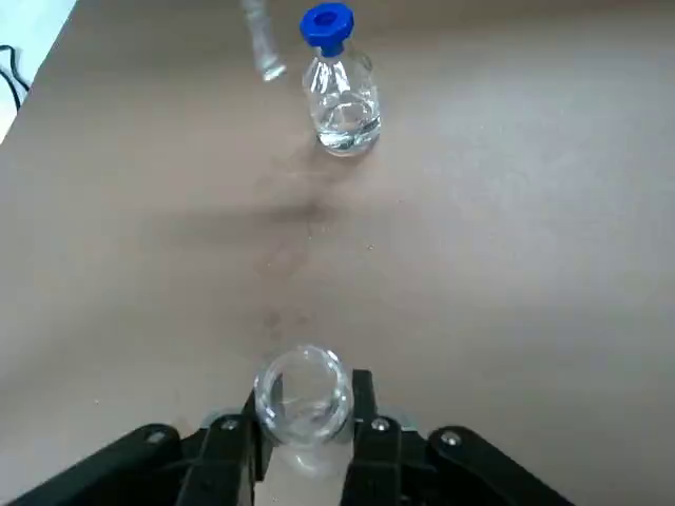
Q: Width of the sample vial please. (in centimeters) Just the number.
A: 2.8
